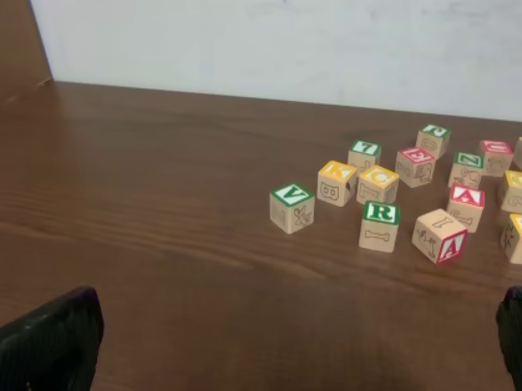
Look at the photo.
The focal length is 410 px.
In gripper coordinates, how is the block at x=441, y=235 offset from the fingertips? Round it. Right 5 inches, down 5 inches and forward 8 inches
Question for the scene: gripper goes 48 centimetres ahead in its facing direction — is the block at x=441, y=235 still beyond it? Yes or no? No
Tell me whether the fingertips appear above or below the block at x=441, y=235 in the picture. Below
